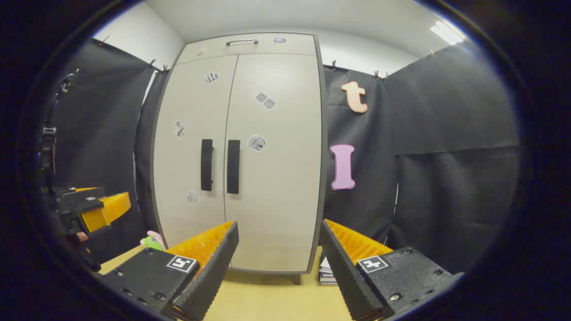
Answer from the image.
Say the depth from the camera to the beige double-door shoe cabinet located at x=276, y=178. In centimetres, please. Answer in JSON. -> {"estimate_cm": 40.7}
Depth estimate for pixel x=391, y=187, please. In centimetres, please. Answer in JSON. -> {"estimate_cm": 96.7}
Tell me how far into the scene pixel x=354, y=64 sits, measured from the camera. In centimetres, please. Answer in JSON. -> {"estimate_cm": 104.1}
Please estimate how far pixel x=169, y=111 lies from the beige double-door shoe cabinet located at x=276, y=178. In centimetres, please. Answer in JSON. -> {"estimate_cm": 39.9}
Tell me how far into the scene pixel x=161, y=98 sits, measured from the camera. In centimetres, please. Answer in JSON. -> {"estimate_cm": 37.7}
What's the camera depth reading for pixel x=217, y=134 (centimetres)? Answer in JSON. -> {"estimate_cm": 40.0}
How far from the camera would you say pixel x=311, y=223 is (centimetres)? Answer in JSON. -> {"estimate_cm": 41.4}
